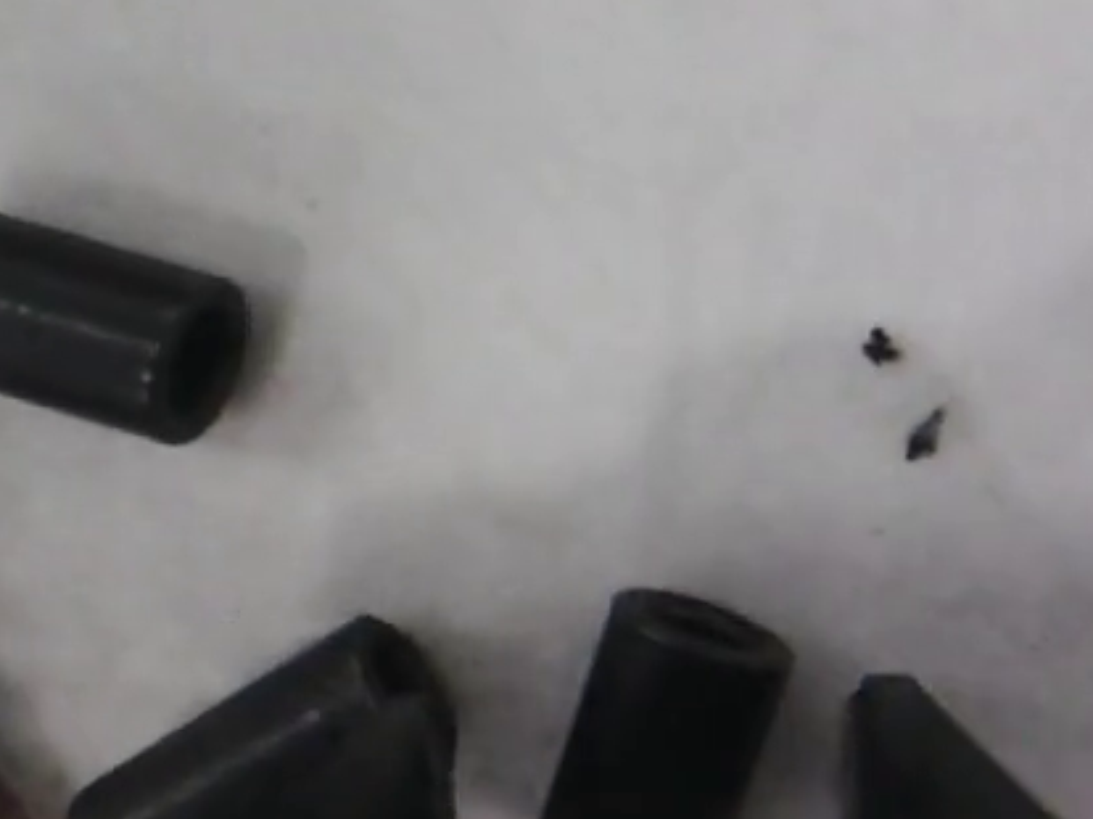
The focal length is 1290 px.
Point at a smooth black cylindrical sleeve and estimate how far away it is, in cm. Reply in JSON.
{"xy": [59, 320], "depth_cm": 12.3}
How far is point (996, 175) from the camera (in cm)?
12.4
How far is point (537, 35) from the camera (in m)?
0.13
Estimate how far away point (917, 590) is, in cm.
12.6
